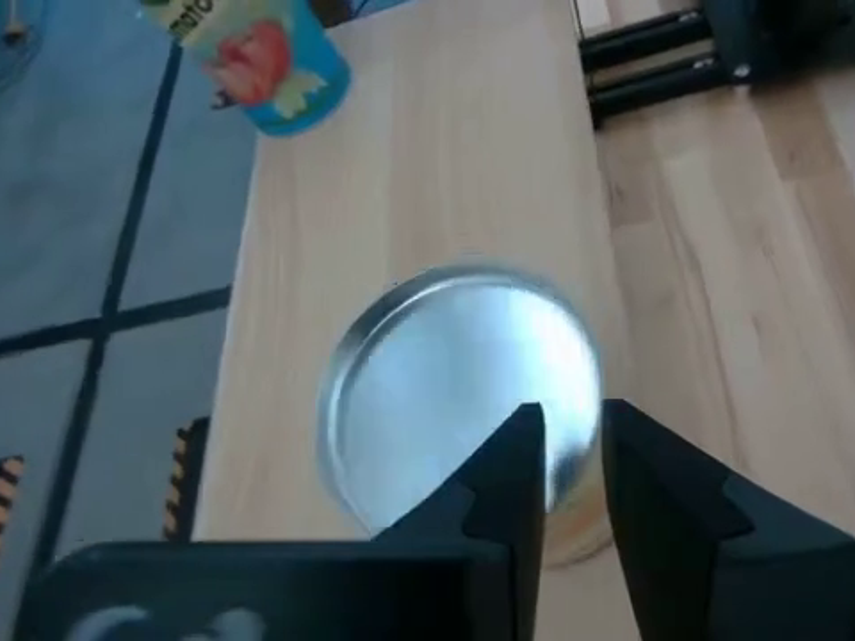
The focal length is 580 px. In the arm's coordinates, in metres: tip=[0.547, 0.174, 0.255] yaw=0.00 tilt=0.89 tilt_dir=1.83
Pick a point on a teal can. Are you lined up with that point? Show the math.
Teal can: at (259, 43)
Where the gripper would land if lowered vertically: (670, 565)
Error right in the picture ≈ -0.147 m
Error up in the picture ≈ 0.210 m
Picture right, in the arm's axes = (cos(yaw), sin(yaw)) = (cos(0.00), sin(0.00)) = (1.000, 0.000)
Picture up, in the arm's axes = (-sin(yaw), cos(yaw)) = (0.000, 1.000)
Move = error right × picture right + error up × picture up = -0.147 × (1.000, 0.000) + 0.210 × (0.000, 1.000) = (-0.147, 0.210) m
Goal = tip + move = (0.547, 0.174) + (-0.147, 0.210) = (0.400, 0.384) m
Distance to move = √((-0.147)² + 0.210²) = 0.256 m
Lined up (within 0.02 m)? 0.256 ≥ 0.02, so no
